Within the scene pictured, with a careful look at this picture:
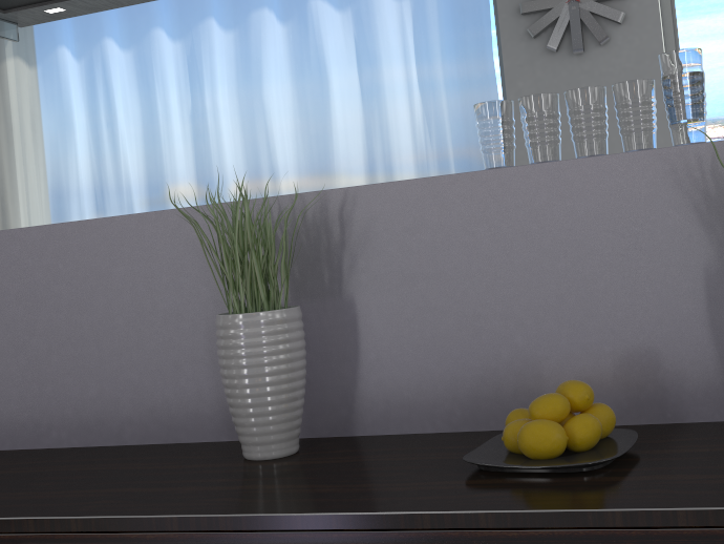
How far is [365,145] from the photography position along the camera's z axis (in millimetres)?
4749

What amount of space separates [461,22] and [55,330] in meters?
3.16

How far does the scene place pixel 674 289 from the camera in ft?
4.87

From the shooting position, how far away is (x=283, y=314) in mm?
1553

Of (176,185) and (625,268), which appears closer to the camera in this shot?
(625,268)

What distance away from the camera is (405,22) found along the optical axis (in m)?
4.64

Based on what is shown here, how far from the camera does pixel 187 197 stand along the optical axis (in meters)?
5.15

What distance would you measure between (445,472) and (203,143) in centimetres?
401

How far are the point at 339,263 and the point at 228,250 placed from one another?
22 cm

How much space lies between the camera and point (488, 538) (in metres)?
1.13

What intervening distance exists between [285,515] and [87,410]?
802 millimetres

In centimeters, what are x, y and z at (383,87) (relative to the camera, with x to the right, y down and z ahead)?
(11, -95, 476)

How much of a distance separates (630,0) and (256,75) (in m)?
1.98

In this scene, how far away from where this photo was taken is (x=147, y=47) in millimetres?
5213

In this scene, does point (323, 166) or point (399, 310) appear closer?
point (399, 310)

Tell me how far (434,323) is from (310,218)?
0.98 ft

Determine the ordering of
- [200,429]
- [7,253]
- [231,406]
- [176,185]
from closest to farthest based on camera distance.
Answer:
[231,406]
[200,429]
[7,253]
[176,185]

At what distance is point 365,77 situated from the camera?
186 inches

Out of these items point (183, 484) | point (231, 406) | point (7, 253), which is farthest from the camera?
point (7, 253)

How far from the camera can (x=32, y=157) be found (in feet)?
18.0

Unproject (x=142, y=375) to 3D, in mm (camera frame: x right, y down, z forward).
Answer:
(-424, 199, 1839)

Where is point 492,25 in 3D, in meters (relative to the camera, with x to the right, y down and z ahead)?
(0.67, -1.27, 4.72)

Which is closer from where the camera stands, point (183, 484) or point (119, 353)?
point (183, 484)
